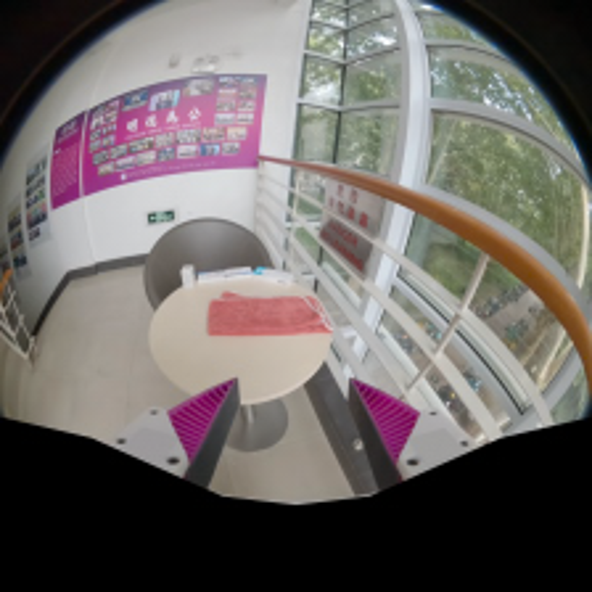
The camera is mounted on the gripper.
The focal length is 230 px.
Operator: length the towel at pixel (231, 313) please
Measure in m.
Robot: 0.36
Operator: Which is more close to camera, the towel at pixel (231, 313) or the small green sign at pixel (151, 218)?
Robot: towel
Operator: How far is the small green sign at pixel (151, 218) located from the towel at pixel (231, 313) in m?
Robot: 2.25
